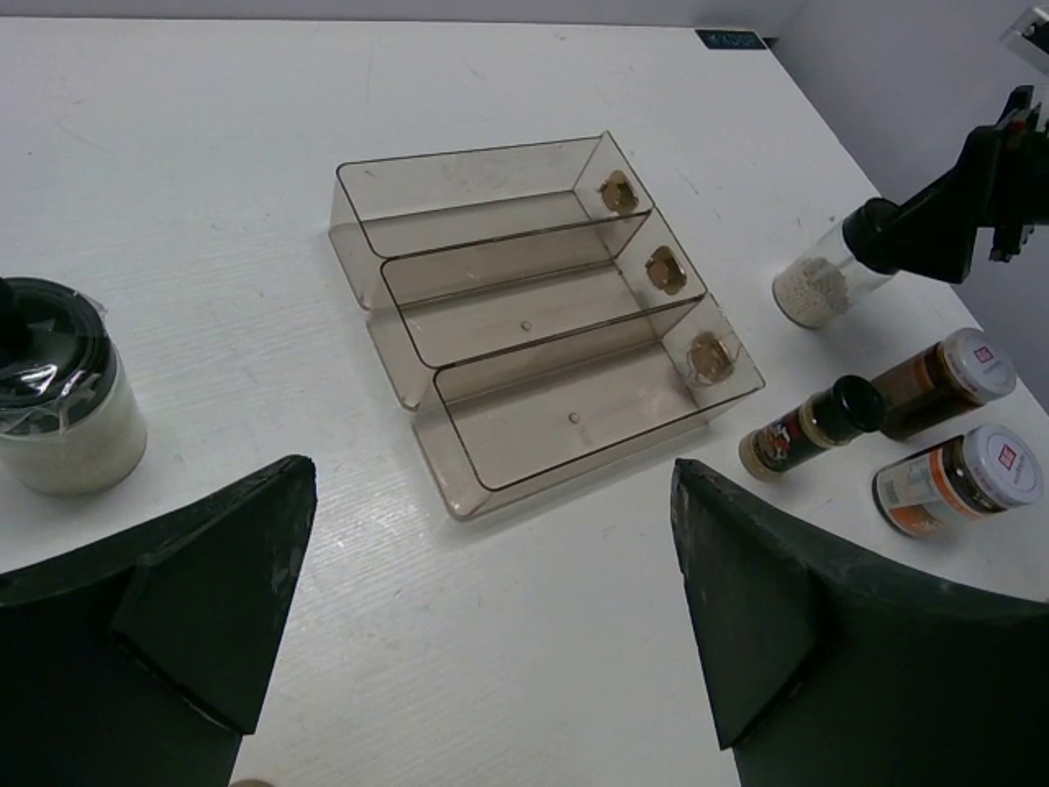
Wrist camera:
### Check which of the little jar at (71,418) and the small jar at (980,474) is farther from the camera.
The small jar is more distant.

### Planning a pinch grasp on the small jar at (980,474): how wide is it? Use centimeters.
Just about 6.2 cm.

### Report the point-to-point distance between the small jar at (980,474) and the little jar at (71,418). Use centimeters.
~54.8 cm

